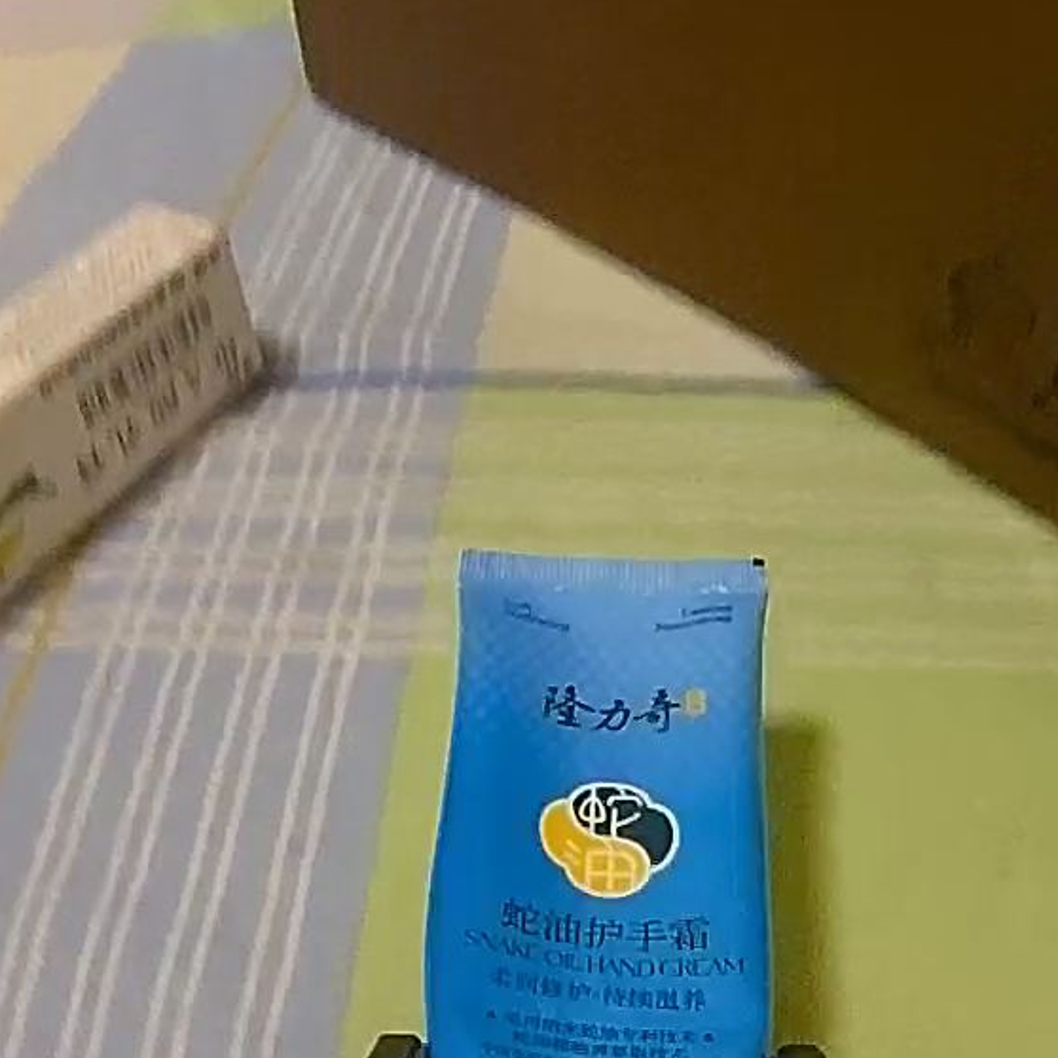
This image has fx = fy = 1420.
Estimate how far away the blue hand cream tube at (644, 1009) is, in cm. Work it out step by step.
Physical size ≈ 3.6 cm
Opposite edges: (427, 1009), (768, 1009)
Size in the image = 768 - 427 = 341 px
Depth = focal length · physical size / size in the image = 1420 · 3.6 / 341 = 15.0 cm
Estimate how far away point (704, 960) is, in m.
0.149
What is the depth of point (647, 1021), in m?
0.143
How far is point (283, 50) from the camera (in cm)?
40.1
